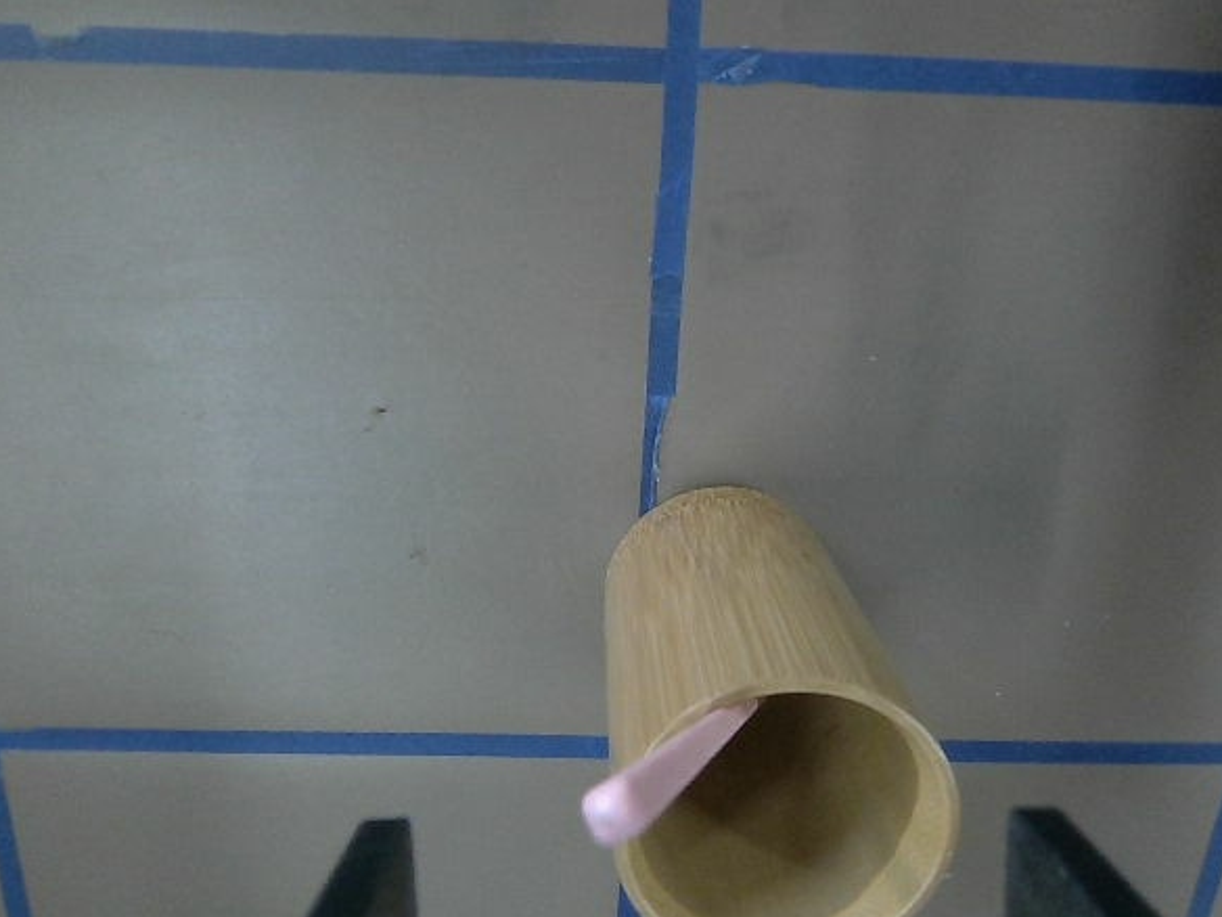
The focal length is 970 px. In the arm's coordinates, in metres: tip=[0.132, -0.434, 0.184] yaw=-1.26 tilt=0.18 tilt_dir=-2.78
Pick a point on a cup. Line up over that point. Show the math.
Cup: at (806, 842)
Where the gripper would land: (673, 595)
Offset right in the image ≈ 0.037 m
Offset up in the image ≈ -0.072 m
Image right, in the arm's axes = (cos(yaw), sin(yaw)) = (cos(-1.26), sin(-1.26)) = (0.306, -0.952)
Image up, in the arm's axes = (-sin(yaw), cos(yaw)) = (0.952, 0.306)
Move = offset right × image right + offset up × image up = 0.037 × (0.306, -0.952) + (-0.072) × (0.952, 0.306) = (-0.057, -0.057) m
New position = tip + move = (0.132, -0.434) + (-0.057, -0.057) = (0.075, -0.491) m
Distance to move = √((-0.057)² + (-0.057)²) = 0.081 m
Lined up before the move (within 0.02 m)? 0.081 ≥ 0.02, so no
